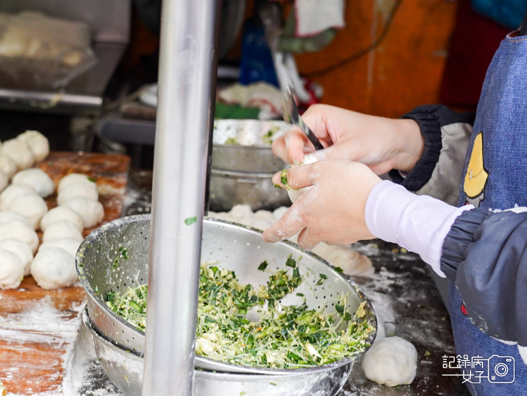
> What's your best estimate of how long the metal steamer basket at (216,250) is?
14.6 inches end to end.
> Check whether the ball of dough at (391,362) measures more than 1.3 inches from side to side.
Yes.
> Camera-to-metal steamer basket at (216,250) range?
Approximately 41.0 inches.
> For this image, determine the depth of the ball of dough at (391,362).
Its depth is about 36.9 inches.
